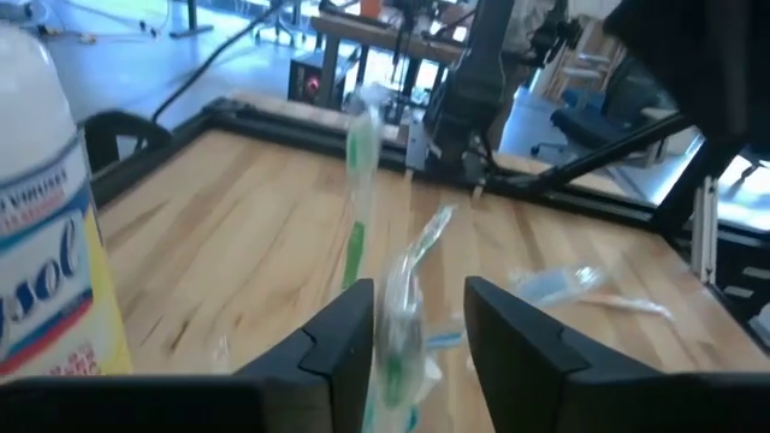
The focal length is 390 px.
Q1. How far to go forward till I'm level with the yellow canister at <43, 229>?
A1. Roughly 37 mm.

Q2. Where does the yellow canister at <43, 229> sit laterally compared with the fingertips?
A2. Left by 139 mm.

